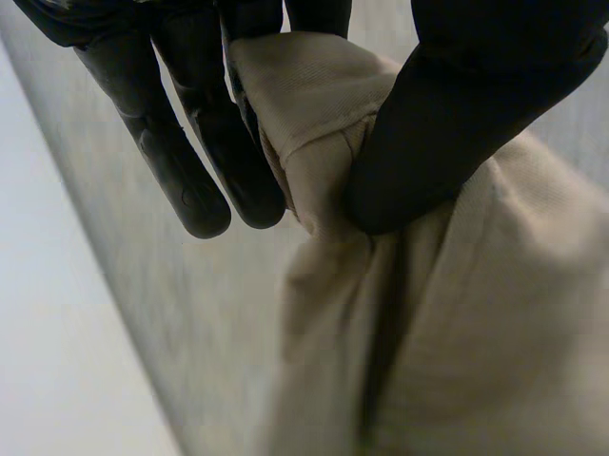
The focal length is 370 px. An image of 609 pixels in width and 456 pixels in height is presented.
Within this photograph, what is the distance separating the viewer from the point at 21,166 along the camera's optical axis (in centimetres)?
58.4

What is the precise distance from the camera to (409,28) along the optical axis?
2.049 ft

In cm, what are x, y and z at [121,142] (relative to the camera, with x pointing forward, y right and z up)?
(60.9, -30.2, 14.6)

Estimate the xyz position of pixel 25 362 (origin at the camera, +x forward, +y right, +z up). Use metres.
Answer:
(0.540, -0.409, -0.192)

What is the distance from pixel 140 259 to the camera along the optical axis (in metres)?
0.608

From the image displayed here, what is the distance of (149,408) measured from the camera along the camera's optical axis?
62.0cm

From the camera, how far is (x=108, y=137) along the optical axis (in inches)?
23.95

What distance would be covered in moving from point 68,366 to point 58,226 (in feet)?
0.726

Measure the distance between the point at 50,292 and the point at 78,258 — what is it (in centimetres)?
6.4

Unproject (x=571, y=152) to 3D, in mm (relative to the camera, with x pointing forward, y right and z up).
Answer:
(612, 440, 130)

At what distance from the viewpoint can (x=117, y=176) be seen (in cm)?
60.9

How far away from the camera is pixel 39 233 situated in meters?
0.583

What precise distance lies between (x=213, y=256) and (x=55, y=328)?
10.33 inches

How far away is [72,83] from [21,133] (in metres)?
0.114

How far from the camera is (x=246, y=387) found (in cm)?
60.4

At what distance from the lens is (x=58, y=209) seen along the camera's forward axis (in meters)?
0.606

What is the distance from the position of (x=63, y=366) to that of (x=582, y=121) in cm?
91.7

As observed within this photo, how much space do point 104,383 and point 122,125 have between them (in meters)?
0.417
